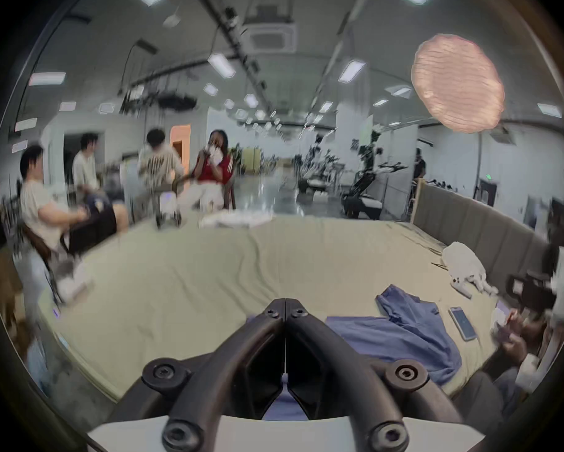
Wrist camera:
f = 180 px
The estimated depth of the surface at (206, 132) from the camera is 6.09m.
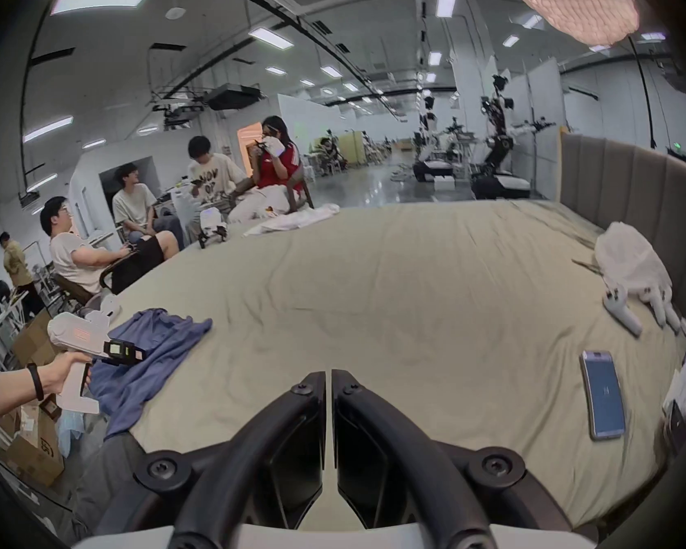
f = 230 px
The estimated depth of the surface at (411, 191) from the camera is 3.39m.
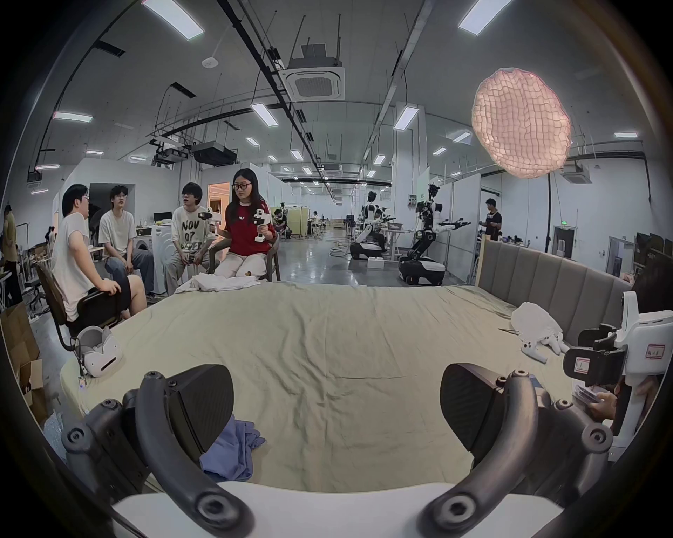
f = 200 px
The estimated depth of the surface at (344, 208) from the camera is 7.67m.
